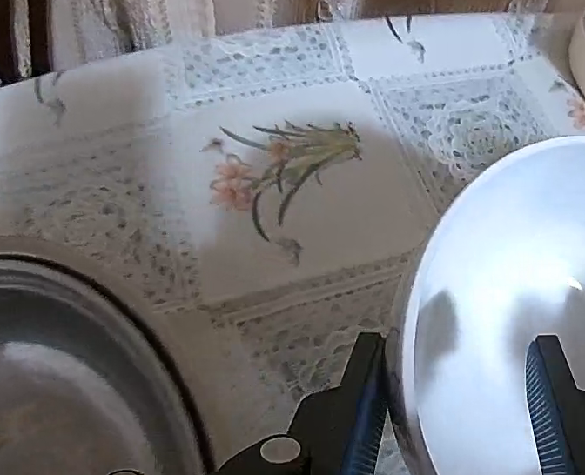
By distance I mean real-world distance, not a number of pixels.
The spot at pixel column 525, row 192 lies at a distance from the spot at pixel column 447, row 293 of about 3.5 cm.
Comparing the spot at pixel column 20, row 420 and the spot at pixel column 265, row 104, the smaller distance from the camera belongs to the spot at pixel column 20, row 420.
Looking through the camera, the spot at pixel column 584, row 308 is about 14.9 cm away.
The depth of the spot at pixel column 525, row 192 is 13.5 cm.
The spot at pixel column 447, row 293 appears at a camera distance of 14.0 cm.
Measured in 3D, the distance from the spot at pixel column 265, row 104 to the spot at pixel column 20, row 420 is 18.7 cm.
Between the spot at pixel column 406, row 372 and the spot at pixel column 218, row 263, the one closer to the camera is the spot at pixel column 406, row 372.
